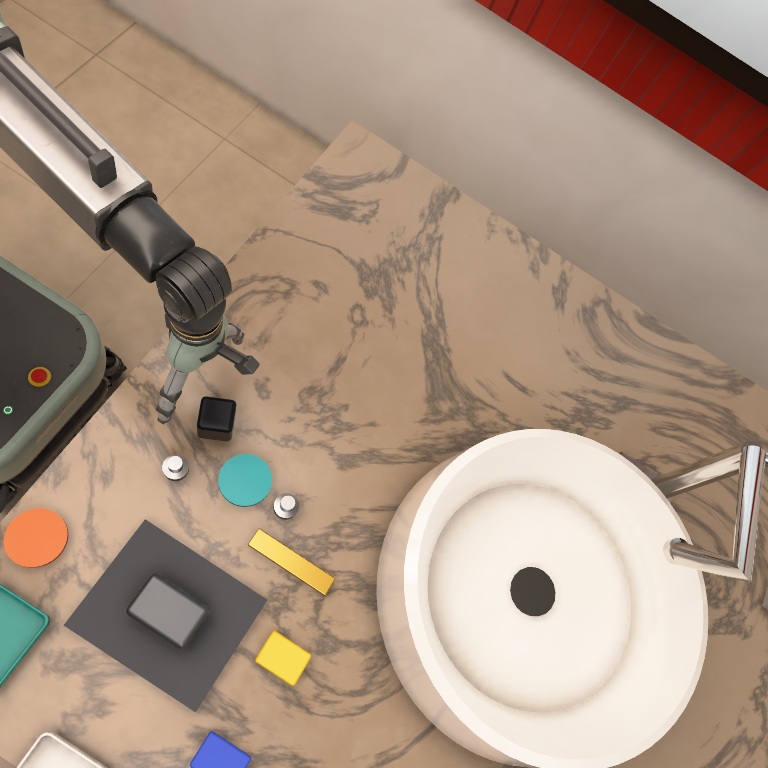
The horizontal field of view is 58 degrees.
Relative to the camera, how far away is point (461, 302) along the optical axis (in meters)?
1.190

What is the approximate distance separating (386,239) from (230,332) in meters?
0.416

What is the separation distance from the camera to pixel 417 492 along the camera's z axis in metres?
0.981

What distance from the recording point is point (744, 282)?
186.3cm

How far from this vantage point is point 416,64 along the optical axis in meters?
1.858

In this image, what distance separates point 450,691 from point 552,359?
23.15 inches

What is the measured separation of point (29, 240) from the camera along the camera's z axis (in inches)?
76.61

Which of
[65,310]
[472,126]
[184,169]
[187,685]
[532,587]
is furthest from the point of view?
[184,169]

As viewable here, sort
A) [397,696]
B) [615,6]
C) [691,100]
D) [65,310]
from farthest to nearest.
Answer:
[65,310]
[691,100]
[615,6]
[397,696]

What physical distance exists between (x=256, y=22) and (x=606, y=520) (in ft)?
5.791

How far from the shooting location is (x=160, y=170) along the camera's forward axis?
2.126m

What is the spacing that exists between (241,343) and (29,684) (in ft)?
1.657

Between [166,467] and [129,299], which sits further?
[129,299]

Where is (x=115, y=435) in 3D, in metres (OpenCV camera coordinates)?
(-0.381, 0.073, 0.975)

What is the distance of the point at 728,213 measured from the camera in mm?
1724

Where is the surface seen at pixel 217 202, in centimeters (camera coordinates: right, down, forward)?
(-51.7, -56.3, 213.1)

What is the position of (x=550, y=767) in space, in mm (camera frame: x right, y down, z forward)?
(202, 465, 833)

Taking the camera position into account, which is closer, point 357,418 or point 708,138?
point 357,418

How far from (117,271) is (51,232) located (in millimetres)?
218

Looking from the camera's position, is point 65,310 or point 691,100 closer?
point 691,100

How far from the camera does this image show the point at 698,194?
5.661ft

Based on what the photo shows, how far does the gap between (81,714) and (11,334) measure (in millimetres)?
1023

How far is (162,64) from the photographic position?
2.272 m
